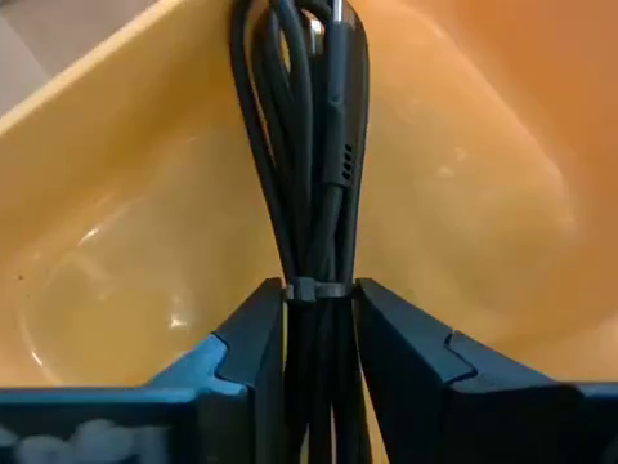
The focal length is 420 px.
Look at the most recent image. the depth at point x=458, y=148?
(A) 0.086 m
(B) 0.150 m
B
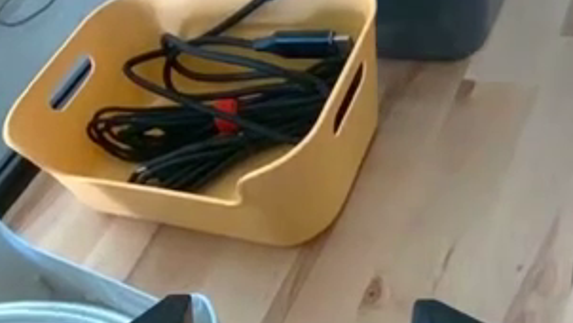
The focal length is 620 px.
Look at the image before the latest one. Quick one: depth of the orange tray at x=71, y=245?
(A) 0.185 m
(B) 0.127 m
B
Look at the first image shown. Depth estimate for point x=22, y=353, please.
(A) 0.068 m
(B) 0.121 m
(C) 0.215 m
B
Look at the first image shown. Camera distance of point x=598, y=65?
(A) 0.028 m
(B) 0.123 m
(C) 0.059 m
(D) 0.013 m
B
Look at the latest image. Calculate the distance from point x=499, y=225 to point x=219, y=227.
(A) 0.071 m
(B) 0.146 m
B
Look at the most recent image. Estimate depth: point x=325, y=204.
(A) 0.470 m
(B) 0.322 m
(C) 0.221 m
B
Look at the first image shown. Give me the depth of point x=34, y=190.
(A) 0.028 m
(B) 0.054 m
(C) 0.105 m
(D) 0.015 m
C
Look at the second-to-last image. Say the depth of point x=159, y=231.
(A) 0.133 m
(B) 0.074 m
A
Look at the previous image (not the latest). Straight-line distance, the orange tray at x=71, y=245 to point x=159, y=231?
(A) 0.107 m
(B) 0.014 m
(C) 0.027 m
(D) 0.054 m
C
